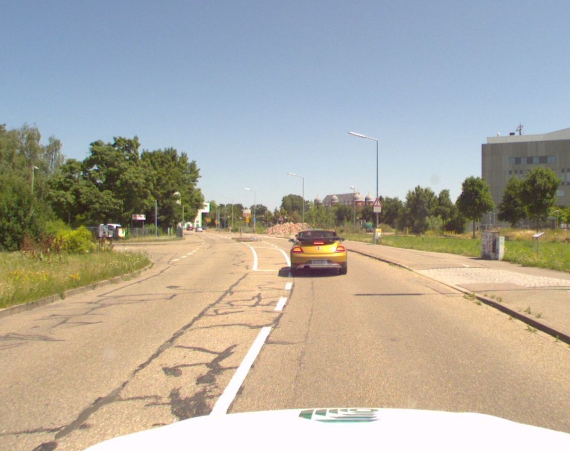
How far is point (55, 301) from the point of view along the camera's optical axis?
37.8 feet

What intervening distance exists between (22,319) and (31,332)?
4.89 ft

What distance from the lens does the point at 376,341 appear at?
255 inches

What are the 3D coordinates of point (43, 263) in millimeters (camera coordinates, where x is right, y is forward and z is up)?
(-7781, 16818, -1224)

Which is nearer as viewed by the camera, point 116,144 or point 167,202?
point 116,144

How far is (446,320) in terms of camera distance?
762 cm

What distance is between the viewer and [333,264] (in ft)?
47.0

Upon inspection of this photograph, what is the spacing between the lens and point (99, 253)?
84.0 feet

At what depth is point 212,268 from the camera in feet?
64.5

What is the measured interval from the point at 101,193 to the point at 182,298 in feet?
127

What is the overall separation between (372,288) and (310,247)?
318 centimetres

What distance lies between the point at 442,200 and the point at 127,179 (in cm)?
4884

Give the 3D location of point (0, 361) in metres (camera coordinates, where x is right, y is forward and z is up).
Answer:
(-3.48, 6.44, -1.67)

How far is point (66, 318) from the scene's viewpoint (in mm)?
9510

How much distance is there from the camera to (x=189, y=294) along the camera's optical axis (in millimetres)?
11992

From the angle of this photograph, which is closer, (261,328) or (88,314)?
(261,328)

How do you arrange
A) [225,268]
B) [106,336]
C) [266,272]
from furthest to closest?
1. [225,268]
2. [266,272]
3. [106,336]

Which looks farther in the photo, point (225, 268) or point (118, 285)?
point (225, 268)

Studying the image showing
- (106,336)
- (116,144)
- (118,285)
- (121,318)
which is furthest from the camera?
(116,144)

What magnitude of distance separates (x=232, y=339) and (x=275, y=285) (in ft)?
21.0

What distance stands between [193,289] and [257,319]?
5110 mm

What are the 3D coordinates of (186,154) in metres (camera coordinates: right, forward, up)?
(-15.59, 81.58, 11.39)

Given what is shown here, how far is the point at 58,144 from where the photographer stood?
83.9 m
